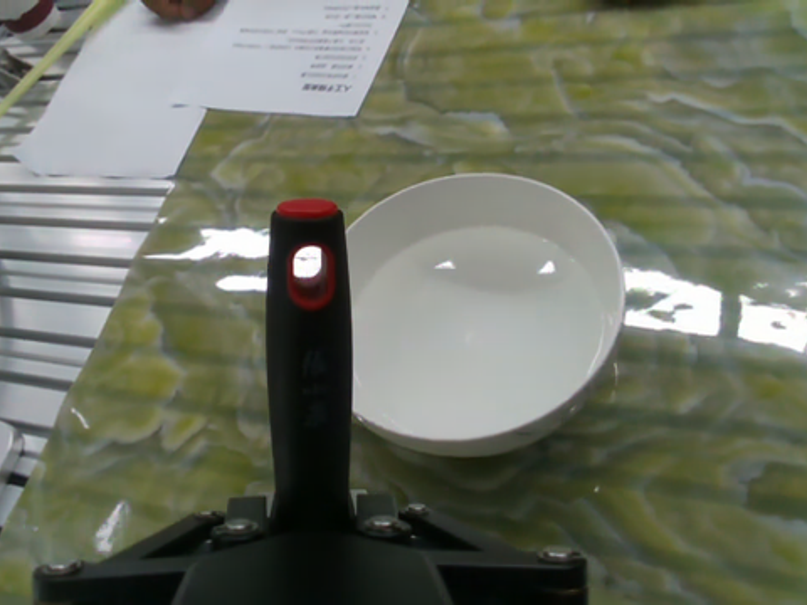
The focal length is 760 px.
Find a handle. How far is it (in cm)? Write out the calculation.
Position in the image: (308, 299)
Edge pixels: (268, 366), (351, 364)
Size in the image = √((351 - 268)² + (366 - 364)²) = 83 px
True size ≈ 1.9 cm
Depth = focal length · true size / size in the image = 760 · 1.9 / 83 = 17.4 cm
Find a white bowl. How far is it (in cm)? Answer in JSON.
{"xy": [486, 271], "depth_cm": 50.9}
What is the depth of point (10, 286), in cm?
70.5
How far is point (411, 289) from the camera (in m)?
0.518
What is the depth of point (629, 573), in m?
0.414
